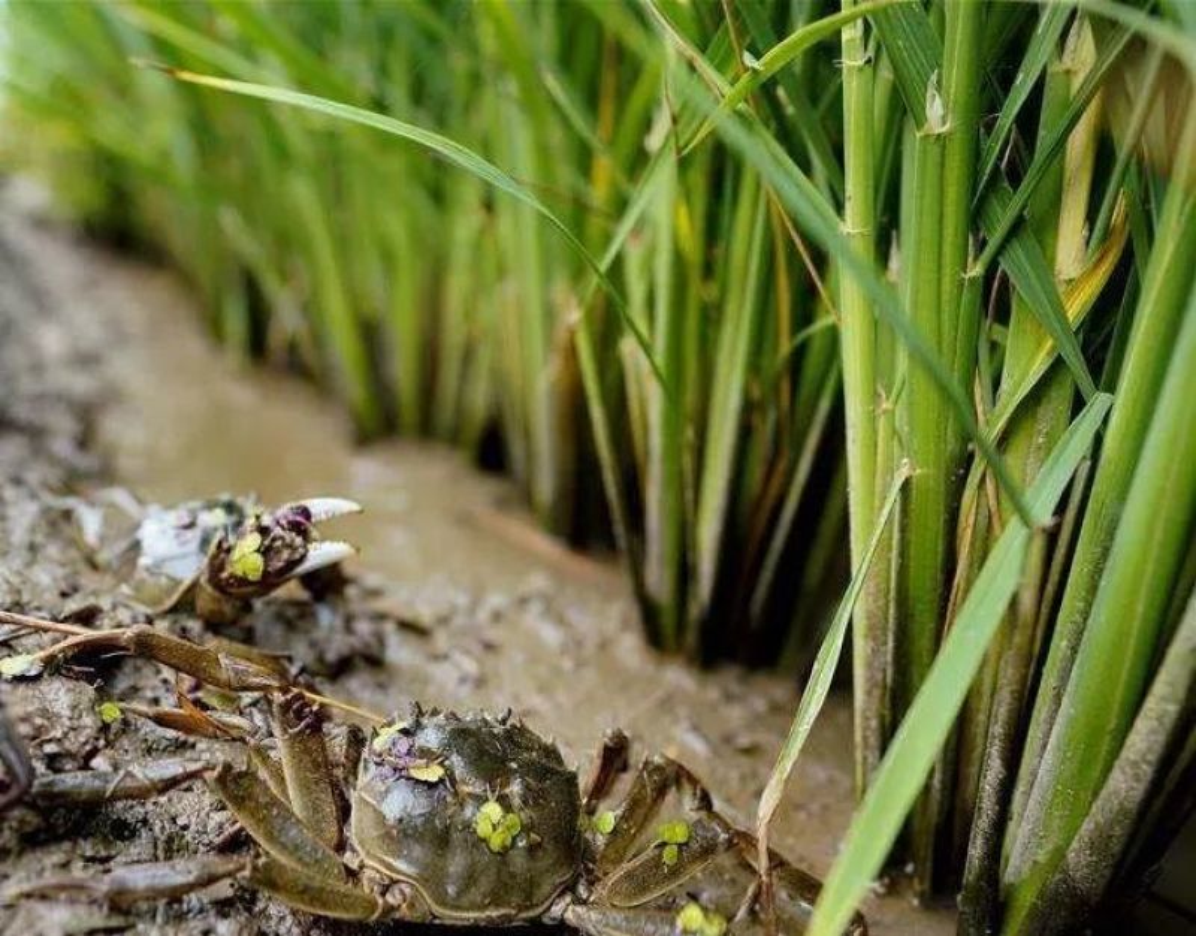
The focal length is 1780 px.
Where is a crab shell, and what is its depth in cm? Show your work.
Pixel: (450, 817)
Edges: (364, 760), (576, 870)
Apparent span = √((576 − 364)² + (870 − 760)²) = 239 px
Real span ≈ 6.3 cm
Depth = focal length × real span ÷ apparent span = 1780 × 6.3 ÷ 239 = 46.9 cm
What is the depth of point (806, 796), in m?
0.541
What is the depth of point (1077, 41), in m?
0.418
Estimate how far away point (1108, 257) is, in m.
0.431
